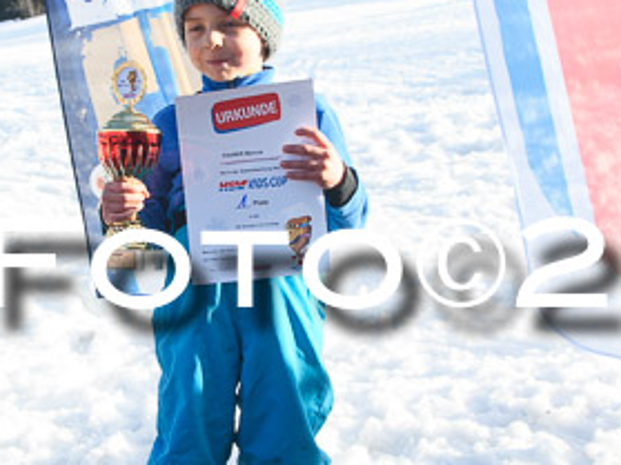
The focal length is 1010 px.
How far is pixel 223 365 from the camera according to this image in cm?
260

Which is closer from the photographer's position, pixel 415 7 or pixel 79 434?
pixel 79 434

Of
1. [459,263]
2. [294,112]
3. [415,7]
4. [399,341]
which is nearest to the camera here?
[294,112]

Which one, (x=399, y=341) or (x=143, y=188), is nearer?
(x=143, y=188)

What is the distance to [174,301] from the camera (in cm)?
263

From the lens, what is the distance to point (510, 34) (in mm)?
3606

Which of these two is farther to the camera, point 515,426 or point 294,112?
point 515,426

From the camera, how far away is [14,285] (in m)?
6.38

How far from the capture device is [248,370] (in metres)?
2.59

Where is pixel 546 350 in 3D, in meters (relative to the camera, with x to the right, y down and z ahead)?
(1.16, 0.59, 5.16)

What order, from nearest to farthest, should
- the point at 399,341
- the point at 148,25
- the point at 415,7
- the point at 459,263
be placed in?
the point at 148,25
the point at 399,341
the point at 459,263
the point at 415,7

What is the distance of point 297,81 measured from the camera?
8.37ft

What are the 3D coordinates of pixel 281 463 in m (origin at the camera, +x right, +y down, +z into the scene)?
(-0.08, 0.59, 2.56)

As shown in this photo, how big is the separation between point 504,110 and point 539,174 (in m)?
0.26

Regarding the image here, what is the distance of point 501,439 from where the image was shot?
4.31m

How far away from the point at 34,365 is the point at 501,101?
10.00 feet

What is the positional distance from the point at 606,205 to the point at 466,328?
2.06 m

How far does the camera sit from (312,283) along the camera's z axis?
266cm

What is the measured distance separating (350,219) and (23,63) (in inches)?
668

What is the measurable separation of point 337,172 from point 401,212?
187 inches

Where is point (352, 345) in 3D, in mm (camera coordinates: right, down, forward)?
(218, 605, 5426)

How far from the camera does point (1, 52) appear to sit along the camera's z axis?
2126 centimetres

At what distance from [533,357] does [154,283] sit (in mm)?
2757
